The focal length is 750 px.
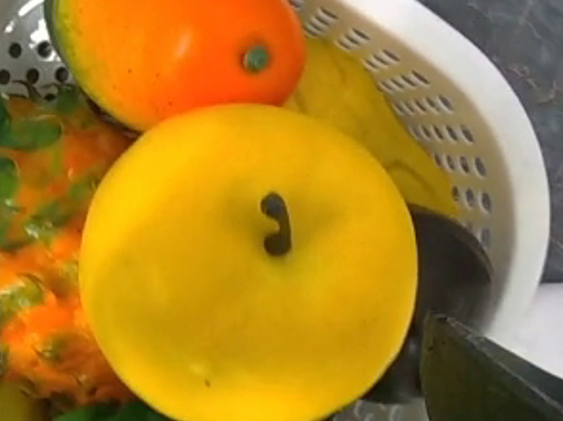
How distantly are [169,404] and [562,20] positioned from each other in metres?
0.229

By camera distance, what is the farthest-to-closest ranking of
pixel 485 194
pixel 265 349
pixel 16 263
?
pixel 485 194
pixel 16 263
pixel 265 349

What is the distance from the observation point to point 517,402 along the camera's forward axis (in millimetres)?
104

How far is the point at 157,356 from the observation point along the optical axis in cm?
15.3

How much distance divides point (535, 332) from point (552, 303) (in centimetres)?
1.4

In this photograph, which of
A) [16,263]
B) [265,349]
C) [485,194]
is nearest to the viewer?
[265,349]

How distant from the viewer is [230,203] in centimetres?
15.5

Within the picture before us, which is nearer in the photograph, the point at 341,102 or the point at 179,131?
the point at 179,131

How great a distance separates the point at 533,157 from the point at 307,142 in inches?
3.68

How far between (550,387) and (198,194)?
0.078 m

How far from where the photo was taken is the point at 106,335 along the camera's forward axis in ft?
0.519

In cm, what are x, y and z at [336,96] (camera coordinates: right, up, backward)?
(1.8, 3.8, -25.1)

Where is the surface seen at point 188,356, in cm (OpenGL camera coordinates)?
(-1.9, -3.0, -15.2)

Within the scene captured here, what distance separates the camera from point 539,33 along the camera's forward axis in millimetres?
305

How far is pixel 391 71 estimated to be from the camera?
250mm

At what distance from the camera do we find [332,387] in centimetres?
16.0

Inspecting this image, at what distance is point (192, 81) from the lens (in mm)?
190

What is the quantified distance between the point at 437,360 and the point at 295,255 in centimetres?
3.6

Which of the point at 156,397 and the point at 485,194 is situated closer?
the point at 156,397

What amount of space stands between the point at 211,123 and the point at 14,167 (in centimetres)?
7.6

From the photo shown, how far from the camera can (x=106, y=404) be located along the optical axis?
0.783 feet

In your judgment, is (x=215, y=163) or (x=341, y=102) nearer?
(x=215, y=163)

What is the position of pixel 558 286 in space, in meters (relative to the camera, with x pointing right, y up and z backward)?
(0.114, -0.032, -0.319)
